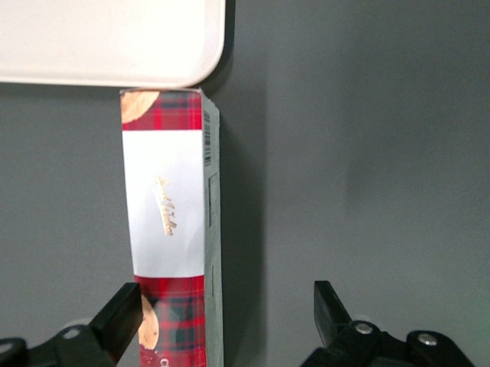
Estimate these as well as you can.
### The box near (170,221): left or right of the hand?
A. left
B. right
A

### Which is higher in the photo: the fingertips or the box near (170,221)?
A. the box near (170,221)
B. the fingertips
A

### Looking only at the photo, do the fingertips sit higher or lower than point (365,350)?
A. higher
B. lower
A

